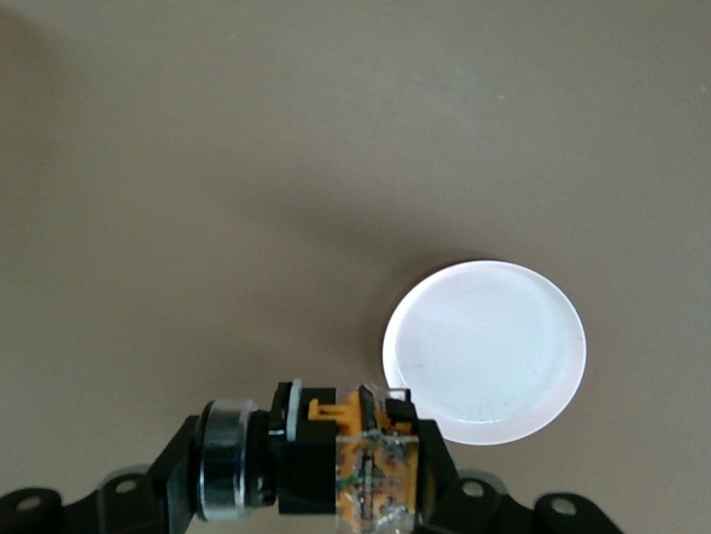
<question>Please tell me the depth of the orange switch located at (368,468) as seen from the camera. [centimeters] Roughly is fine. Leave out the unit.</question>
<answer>13</answer>
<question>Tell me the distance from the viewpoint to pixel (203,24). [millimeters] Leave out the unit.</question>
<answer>413</answer>
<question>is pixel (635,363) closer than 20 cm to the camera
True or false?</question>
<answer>false</answer>
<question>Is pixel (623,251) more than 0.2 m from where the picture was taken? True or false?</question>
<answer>true</answer>
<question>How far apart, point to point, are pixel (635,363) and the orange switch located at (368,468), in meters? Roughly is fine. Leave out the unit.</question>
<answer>0.41</answer>
